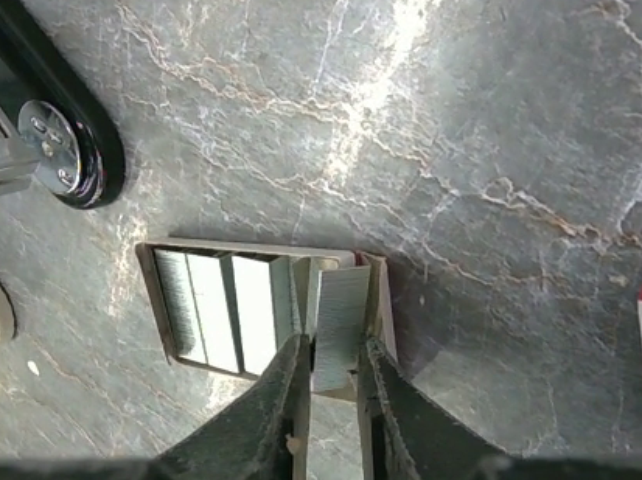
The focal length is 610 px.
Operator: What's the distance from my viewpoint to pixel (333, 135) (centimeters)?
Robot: 14.1 cm
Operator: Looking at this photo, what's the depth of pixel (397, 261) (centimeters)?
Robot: 14.3 cm
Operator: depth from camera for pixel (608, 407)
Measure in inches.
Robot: 4.9 in
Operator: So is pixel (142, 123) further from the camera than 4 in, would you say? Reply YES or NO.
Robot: YES
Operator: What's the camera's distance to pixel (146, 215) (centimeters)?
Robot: 18.7 cm
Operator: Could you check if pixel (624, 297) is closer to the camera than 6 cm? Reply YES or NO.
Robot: NO
